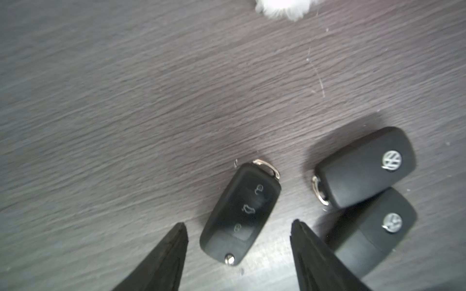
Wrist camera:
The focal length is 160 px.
teleop here, will the black car key fit between the pads at 2cm open?
Answer:
no
Camera distance of the worktop? A rough figure will do.
Answer:
Estimated at 11cm.
